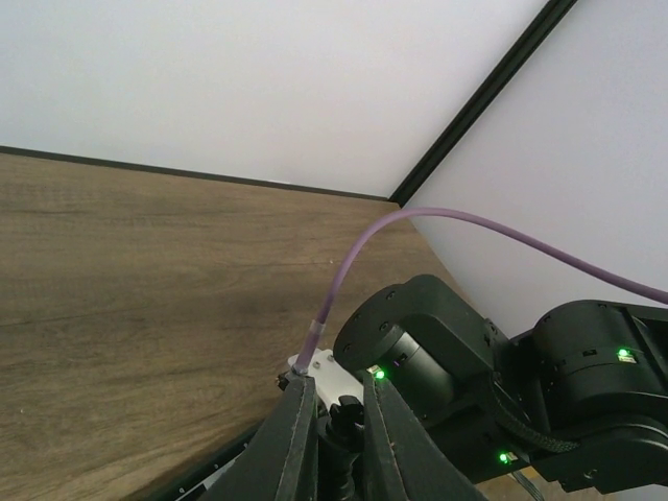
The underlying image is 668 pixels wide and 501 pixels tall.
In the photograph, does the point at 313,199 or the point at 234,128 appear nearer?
the point at 234,128

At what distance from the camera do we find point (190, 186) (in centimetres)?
58.6

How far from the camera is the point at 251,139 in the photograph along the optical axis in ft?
2.125

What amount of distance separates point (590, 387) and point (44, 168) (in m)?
0.558

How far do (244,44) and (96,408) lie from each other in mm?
448

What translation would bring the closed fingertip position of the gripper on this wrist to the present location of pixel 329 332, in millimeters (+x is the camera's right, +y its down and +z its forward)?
(-12, 67, 438)

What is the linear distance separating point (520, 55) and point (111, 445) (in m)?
0.866

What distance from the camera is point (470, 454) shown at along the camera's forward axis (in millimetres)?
221

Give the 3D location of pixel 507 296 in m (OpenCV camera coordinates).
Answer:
(0.333, 0.084, 0.801)

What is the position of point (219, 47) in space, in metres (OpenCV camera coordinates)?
(-0.150, -0.261, 0.512)

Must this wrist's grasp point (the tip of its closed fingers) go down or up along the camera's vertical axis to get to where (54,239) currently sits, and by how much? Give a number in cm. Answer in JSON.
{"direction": "up", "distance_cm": 5.0}

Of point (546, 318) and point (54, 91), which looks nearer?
point (546, 318)

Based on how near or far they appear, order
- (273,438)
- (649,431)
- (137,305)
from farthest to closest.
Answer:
(137,305) > (649,431) > (273,438)

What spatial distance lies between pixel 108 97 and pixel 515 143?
695 mm

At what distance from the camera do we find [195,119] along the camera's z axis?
574 millimetres

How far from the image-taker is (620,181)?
66.8 centimetres

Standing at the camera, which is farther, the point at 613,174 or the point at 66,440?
the point at 613,174

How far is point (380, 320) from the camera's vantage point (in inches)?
8.48

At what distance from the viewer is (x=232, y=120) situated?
0.605 metres

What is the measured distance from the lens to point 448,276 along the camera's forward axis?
2.706ft

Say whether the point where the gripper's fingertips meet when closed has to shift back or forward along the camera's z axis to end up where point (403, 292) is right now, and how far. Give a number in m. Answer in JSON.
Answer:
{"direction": "forward", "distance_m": 0.123}

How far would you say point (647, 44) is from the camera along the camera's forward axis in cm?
64.1

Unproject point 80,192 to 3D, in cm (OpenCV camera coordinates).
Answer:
(-30.0, -7.2, 47.2)

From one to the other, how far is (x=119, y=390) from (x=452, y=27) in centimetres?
69.7

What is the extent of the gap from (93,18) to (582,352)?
530 millimetres

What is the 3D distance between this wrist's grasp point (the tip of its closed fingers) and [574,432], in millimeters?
143

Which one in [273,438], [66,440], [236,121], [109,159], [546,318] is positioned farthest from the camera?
[236,121]
